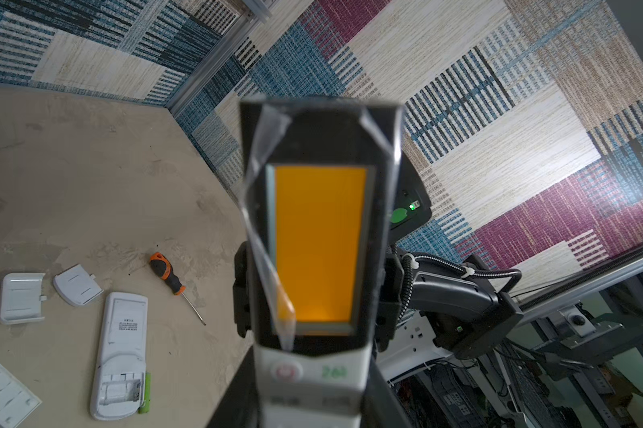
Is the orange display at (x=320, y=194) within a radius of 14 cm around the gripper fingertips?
yes
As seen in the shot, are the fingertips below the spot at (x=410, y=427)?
no
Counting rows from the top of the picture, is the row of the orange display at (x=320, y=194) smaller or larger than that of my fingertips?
smaller
